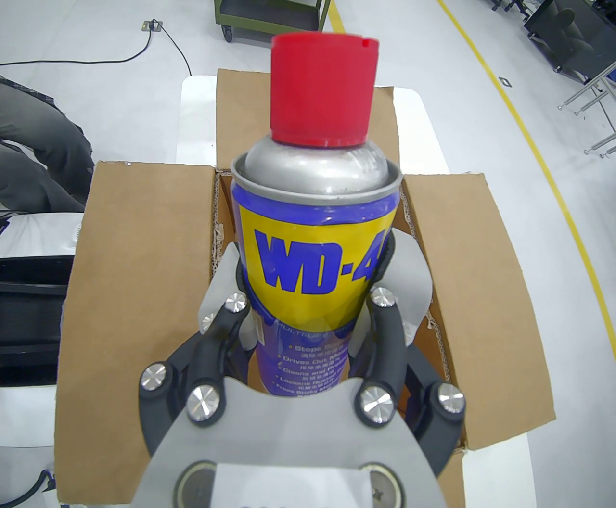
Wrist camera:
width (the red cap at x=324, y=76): 32 mm
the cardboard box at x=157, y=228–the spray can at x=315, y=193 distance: 210 mm
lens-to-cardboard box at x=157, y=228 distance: 222 mm
